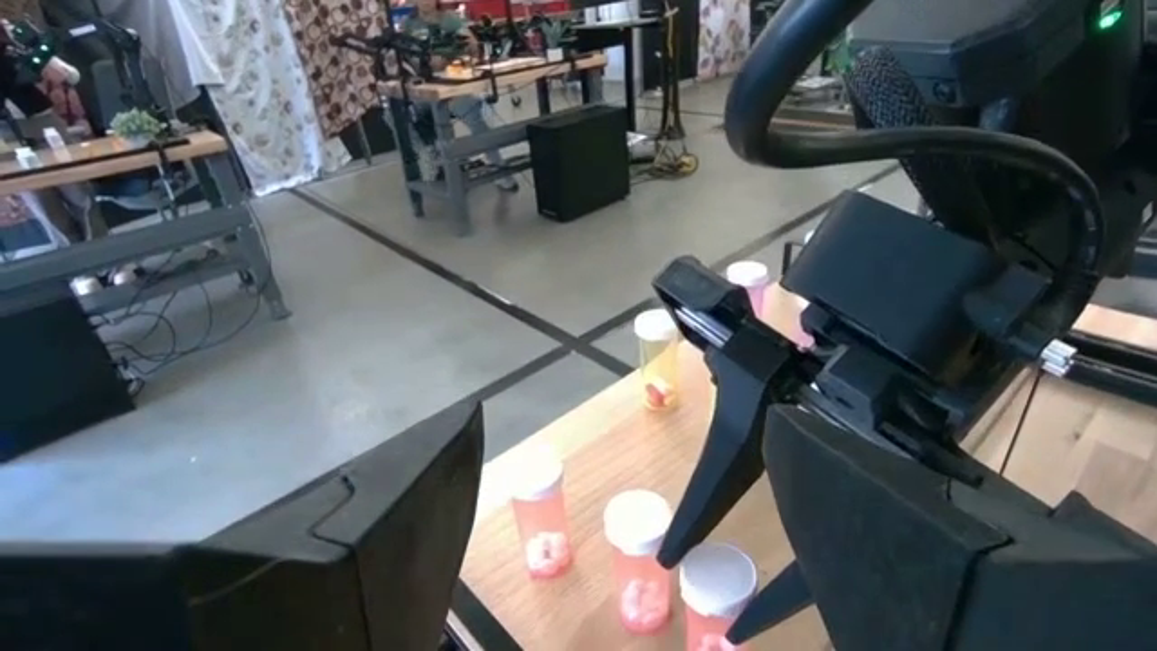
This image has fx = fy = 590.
Operator: If the photo were cut along a vertical line running between the white cap at (716, 570) and the pink bottle at (536, 500), which piece would hold the pink bottle at (536, 500), the left or right one?
Robot: left
Operator: To increase the gap between the pink bottle at (536, 500) and the white cap at (716, 570) by moving only the pink bottle at (536, 500), do I sweep it left or right in the image?
Robot: left
